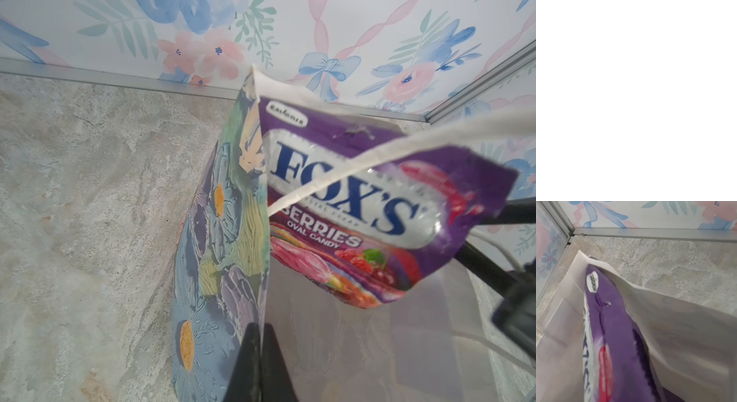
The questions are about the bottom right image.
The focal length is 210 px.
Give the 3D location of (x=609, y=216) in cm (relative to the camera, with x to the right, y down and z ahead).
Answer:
(-6.8, -20.2, 55.1)

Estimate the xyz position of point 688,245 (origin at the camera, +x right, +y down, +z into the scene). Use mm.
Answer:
(90, -100, 475)

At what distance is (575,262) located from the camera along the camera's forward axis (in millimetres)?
157

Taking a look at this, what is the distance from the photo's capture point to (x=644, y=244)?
50.8 cm

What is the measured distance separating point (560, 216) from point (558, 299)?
0.52 m

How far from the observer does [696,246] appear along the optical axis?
0.47m

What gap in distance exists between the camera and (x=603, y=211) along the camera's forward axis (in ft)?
1.78

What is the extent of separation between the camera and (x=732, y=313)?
399 mm

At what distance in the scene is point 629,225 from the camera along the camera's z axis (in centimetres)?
55.8

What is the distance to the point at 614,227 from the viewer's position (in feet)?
1.89

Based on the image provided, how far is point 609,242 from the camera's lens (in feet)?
1.78

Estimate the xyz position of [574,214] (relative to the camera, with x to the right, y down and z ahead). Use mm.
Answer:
(-173, -235, 590)

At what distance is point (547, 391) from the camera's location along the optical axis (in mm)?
177
